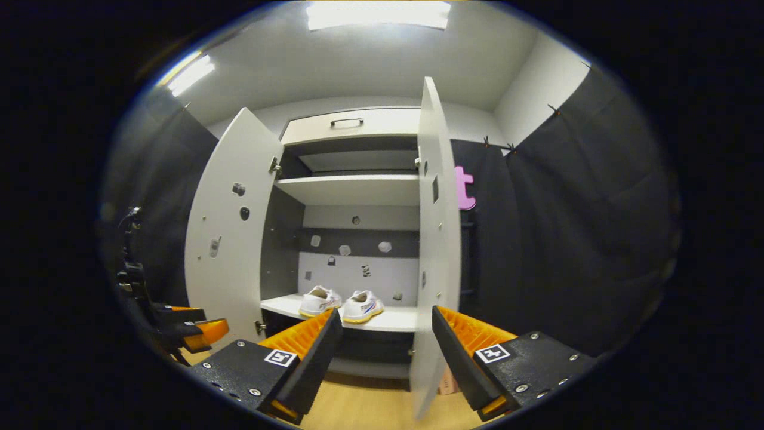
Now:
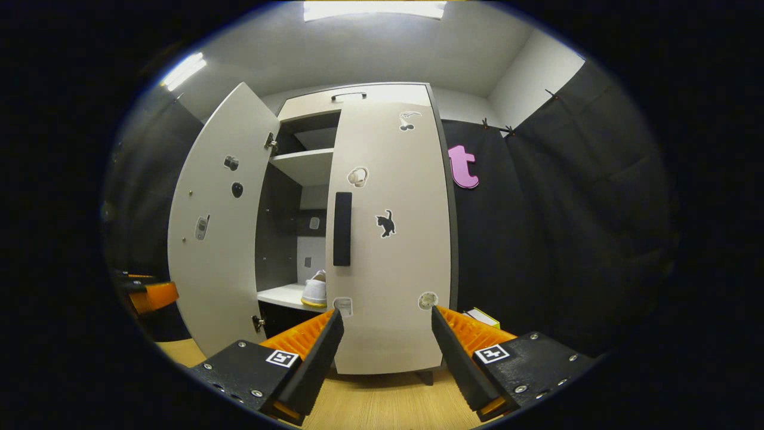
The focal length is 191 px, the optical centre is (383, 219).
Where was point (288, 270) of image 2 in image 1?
[289, 282]
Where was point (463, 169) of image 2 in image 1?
[461, 191]
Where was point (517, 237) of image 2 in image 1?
[512, 258]
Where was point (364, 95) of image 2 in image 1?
[361, 122]
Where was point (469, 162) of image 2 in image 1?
[467, 183]
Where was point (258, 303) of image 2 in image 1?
[261, 311]
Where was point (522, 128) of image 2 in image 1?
[523, 145]
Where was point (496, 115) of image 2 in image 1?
[500, 131]
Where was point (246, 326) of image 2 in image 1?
[249, 331]
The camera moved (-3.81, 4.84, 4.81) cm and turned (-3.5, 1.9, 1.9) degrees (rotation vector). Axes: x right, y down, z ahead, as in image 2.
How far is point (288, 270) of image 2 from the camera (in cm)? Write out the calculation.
Same point in image 1: (289, 282)
Lens distortion: too large to triangulate
Estimated depth: about 63.7 cm
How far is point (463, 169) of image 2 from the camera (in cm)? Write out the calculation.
Same point in image 1: (461, 191)
Lens distortion: too large to triangulate
Estimated depth: about 90.1 cm
